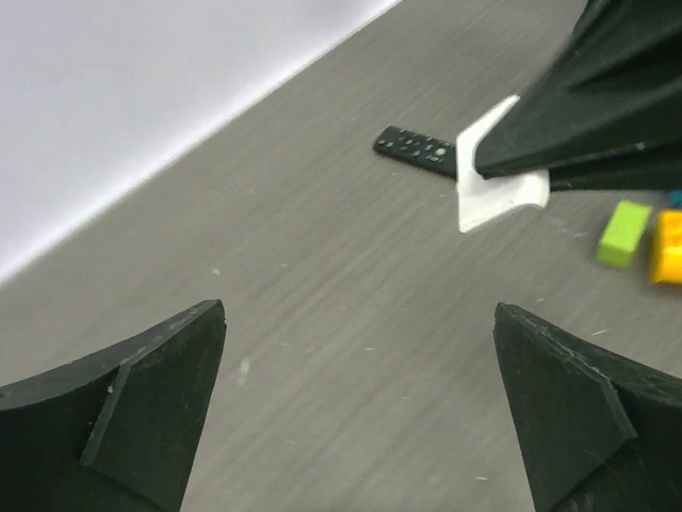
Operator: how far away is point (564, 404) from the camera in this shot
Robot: Estimated at 0.096 m.
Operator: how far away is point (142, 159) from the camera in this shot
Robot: Estimated at 0.621 m.
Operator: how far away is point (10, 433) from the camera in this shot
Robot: Estimated at 0.063 m.
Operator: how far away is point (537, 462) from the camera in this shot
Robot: Estimated at 0.111 m.
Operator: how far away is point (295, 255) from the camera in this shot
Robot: Estimated at 0.475 m.
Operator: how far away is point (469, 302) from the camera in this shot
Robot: Estimated at 0.391 m.
